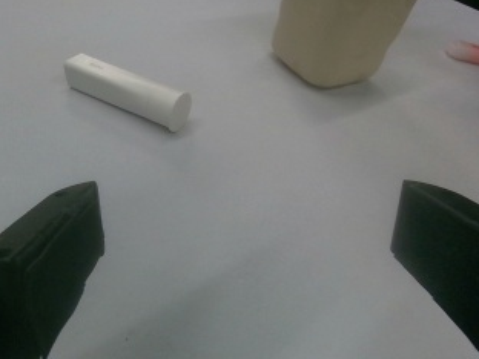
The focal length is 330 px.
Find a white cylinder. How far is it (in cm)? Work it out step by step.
Position in the image: (126, 91)
Edges: (65, 69), (187, 115)
Span in the image = √((187 − 65)² + (115 − 69)²) = 130 px
True span ≈ 8.9 cm
Depth = focal length × true span / span in the image = 330 × 8.9 / 130 = 22.6 cm
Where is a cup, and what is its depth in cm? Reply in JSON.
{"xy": [343, 32], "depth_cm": 23.8}
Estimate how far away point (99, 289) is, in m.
0.140
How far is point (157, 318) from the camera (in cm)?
13.5
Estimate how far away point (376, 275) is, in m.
0.163
